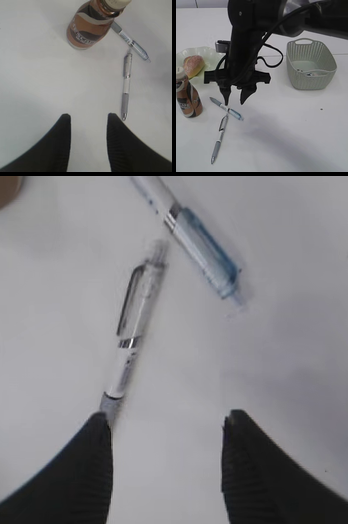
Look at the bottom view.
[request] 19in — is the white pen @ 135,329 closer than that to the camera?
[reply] Yes.
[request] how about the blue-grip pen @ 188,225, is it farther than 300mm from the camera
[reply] No.
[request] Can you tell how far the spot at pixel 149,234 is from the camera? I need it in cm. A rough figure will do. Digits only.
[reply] 21
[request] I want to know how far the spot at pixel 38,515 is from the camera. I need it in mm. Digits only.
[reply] 70
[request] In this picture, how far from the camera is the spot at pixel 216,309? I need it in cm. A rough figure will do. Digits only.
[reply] 22
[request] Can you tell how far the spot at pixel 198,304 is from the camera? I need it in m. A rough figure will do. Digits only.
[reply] 0.22
